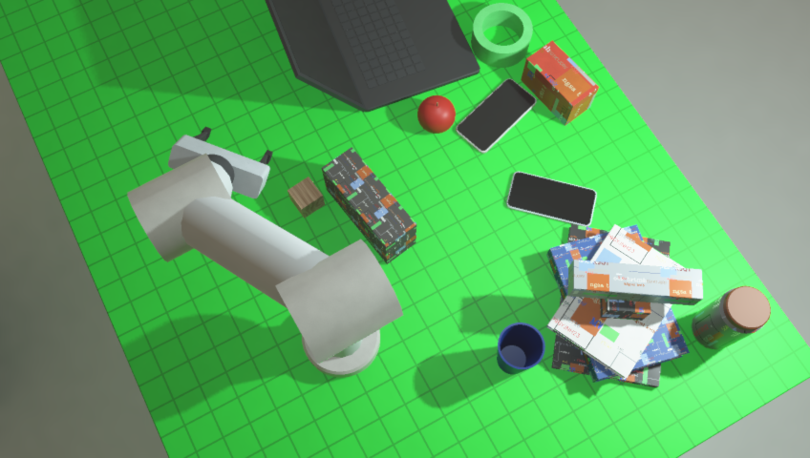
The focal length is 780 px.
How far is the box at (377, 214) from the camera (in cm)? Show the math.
Physical span ≈ 18.8 cm
Endpoints: (333, 160), (406, 249)
Span in pixels = √((406 - 333)² + (249 - 160)²) = 115 px
Distance from the camera = focal length · physical span / span in pixels = 780 · 18.8 / 115 = 127.5 cm
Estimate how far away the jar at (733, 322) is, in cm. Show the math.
Physical span ≈ 6.8 cm
Endpoints: (717, 298), (744, 337)
Span in pixels = √((744 - 717)² + (337 - 298)²) = 47 px
Distance from the camera = focal length · physical span / span in pixels = 780 · 6.8 / 47 = 112.9 cm
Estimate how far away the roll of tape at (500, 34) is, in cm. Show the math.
Physical span ≈ 10.5 cm
Endpoints: (473, 28), (530, 42)
Span in pixels = √((530 - 473)² + (42 - 28)²) = 59 px
Distance from the camera = focal length · physical span / span in pixels = 780 · 10.5 / 59 = 138.8 cm
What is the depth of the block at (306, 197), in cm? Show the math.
Physical span ≈ 5.5 cm
Endpoints: (297, 183), (315, 210)
Span in pixels = √((315 - 297)² + (210 - 183)²) = 32 px
Distance from the camera = focal length · physical span / span in pixels = 780 · 5.5 / 32 = 134.1 cm
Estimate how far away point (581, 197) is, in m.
1.35
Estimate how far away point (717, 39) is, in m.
2.31
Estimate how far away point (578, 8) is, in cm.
234.2
